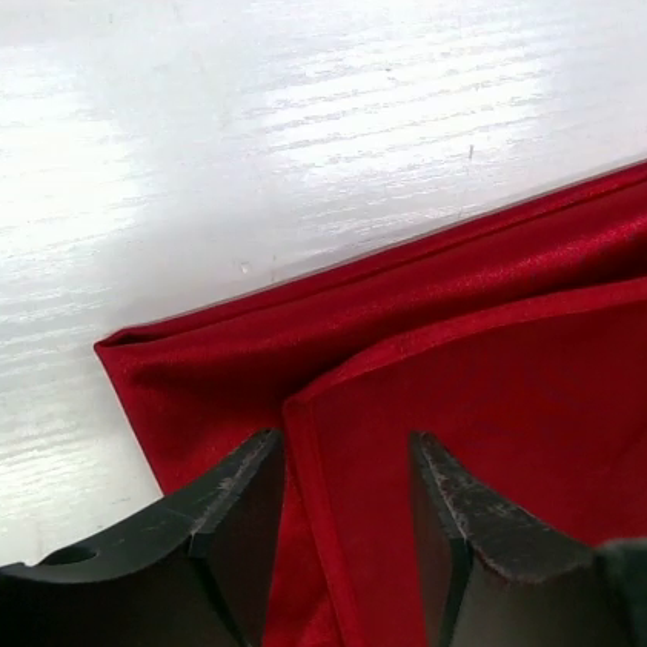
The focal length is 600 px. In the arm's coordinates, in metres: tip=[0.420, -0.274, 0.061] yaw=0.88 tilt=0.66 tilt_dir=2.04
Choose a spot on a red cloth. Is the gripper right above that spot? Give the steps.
Red cloth: pixel (590, 338)
Spot straight below the gripper: (316, 398)
Gap right in the picture ≈ 0.097 m
Gap up in the picture ≈ 0.010 m
Picture right, in the arm's axes = (cos(yaw), sin(yaw)) = (cos(0.88), sin(0.88)) = (0.637, 0.771)
Picture up, in the arm's axes = (-sin(yaw), cos(yaw)) = (-0.771, 0.637)
Move = gap right × picture right + gap up × picture up = 0.097 × (0.637, 0.771) + 0.010 × (-0.771, 0.637) = (0.054, 0.081) m
Target = tip + move = (0.420, -0.274) + (0.054, 0.081) = (0.474, -0.193) m
Distance to move = √(0.054² + 0.081²) = 0.097 m
Lined up (within 0.02 m)? 0.097 ≥ 0.02, so no
